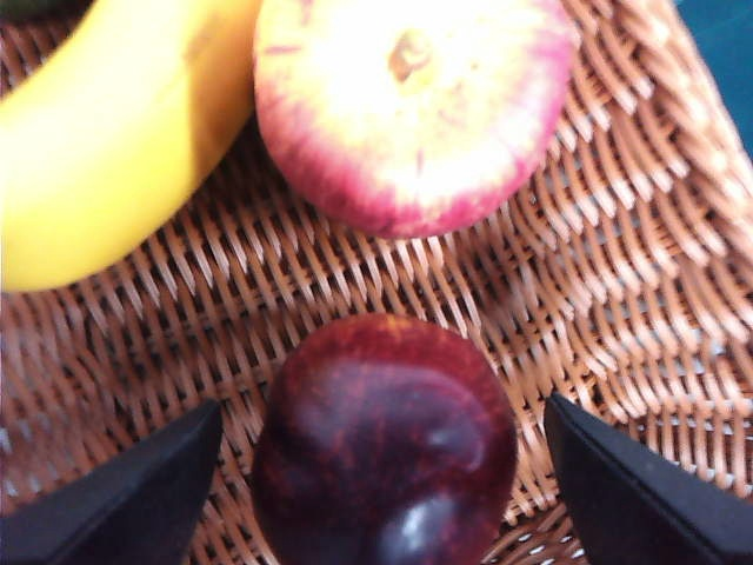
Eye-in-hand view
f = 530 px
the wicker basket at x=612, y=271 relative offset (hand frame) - Right by 6.2 cm, up by 2.2 cm, forward by 3.5 cm.
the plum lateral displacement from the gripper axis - Left by 0.1 cm.
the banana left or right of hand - Left.
